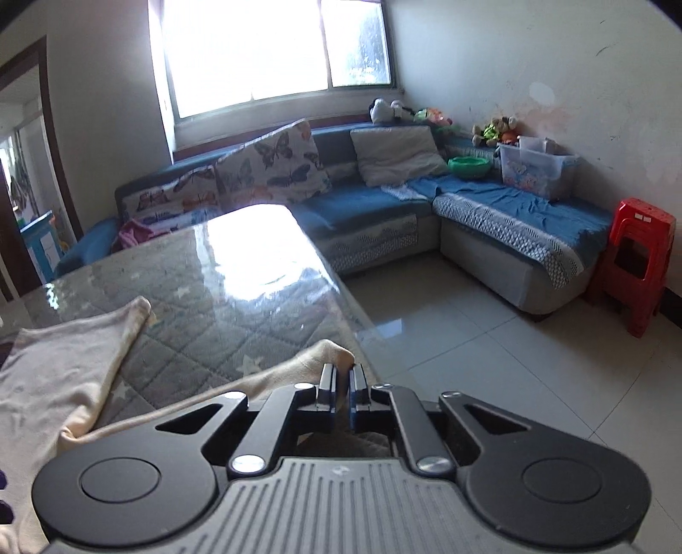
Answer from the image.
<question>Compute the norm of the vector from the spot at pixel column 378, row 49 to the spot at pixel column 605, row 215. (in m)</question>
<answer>2.452 m.</answer>
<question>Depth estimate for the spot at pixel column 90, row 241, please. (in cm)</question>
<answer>117.1 cm.</answer>
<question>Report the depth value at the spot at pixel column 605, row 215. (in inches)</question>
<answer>43.2 in.</answer>
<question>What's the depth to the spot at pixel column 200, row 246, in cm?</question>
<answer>46.3 cm.</answer>
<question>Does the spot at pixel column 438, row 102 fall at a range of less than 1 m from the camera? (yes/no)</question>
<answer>No.</answer>
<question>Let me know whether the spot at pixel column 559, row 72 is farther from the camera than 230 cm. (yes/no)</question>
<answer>No.</answer>
